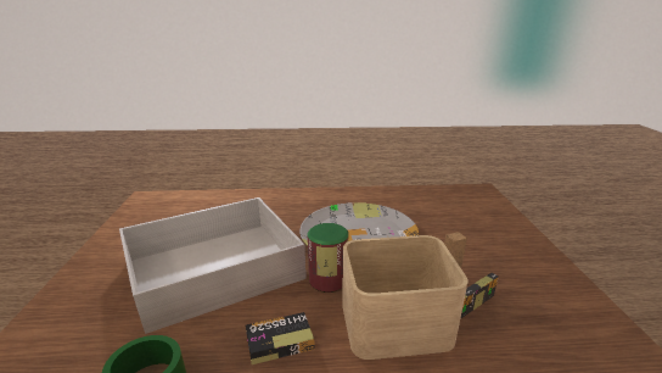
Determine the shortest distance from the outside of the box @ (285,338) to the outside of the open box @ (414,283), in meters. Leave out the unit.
0.055
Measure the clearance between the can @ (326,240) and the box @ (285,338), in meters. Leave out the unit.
0.080
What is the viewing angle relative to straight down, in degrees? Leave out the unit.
66
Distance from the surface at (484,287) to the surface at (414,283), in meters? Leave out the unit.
0.120
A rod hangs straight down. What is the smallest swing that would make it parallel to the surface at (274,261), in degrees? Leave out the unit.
1
